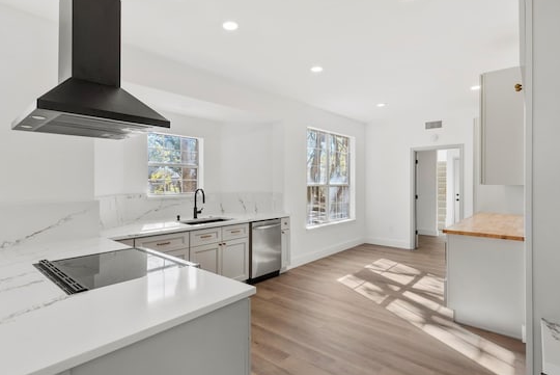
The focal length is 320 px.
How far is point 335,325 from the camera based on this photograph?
3102 millimetres

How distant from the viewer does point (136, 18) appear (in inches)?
93.1

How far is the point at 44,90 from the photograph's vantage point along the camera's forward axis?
7.76 ft

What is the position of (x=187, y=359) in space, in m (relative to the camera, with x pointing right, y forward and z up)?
(-0.35, 1.20, -0.64)

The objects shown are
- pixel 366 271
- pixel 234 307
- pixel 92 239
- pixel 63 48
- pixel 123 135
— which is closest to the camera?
pixel 234 307

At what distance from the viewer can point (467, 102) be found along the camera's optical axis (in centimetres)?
519

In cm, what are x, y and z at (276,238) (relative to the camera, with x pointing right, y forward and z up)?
(-6, 455, -72)

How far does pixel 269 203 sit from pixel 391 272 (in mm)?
2088

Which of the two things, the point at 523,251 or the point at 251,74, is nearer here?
the point at 523,251

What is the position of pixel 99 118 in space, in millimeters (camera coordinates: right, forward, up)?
(-868, 1466, 328)

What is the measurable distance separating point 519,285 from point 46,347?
11.3 ft

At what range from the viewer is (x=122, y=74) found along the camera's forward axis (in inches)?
109

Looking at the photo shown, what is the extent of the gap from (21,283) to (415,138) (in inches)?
251

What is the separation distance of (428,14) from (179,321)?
266 cm

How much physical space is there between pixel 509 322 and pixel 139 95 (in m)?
4.09

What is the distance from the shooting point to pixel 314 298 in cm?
378

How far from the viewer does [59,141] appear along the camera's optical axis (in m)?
2.45

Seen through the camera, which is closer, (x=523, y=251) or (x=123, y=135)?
(x=123, y=135)

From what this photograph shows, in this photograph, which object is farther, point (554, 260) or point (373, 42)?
point (373, 42)

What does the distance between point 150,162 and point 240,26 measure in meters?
2.29

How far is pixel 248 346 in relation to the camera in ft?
4.75

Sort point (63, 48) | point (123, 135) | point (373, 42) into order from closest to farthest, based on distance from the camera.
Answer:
point (63, 48)
point (123, 135)
point (373, 42)

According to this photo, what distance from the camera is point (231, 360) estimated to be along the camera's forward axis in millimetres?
1365
